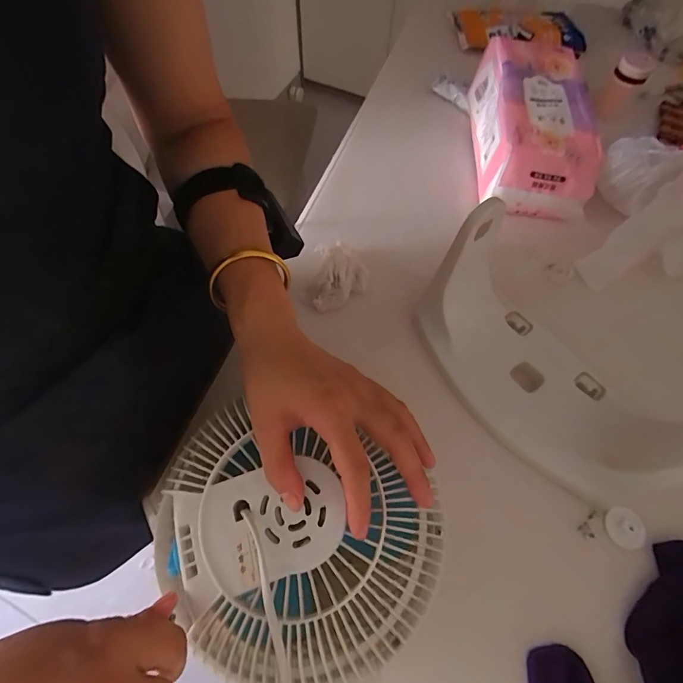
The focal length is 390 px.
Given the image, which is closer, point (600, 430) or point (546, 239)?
point (600, 430)

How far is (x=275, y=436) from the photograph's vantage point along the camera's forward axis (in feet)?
0.81

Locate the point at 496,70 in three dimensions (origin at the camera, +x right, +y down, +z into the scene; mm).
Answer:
(224, -391, 560)

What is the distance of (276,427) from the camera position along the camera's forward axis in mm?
247

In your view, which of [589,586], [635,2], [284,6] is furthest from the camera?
[284,6]

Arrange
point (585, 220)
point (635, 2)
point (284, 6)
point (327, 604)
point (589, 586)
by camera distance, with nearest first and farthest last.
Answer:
point (327, 604), point (589, 586), point (585, 220), point (635, 2), point (284, 6)

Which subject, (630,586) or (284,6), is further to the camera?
(284,6)

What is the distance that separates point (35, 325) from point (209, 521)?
16.1cm

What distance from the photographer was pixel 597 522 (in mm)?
364

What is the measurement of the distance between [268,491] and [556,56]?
2.333 feet

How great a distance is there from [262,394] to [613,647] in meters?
0.36

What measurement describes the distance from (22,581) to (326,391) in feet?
1.26

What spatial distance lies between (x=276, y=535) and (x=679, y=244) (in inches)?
21.88

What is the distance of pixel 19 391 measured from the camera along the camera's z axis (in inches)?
9.31

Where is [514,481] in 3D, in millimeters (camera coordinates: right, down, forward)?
(171, 138, 383)

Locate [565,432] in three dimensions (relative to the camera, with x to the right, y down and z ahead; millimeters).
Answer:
(221, 90, 383)

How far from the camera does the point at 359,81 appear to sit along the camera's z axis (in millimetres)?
1678

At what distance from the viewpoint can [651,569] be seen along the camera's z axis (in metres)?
0.35

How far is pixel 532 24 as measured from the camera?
0.77m

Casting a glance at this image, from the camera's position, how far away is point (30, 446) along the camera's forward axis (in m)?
0.25

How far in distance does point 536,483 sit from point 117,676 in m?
0.36

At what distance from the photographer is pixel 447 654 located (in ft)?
1.09

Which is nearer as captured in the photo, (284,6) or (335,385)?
(335,385)
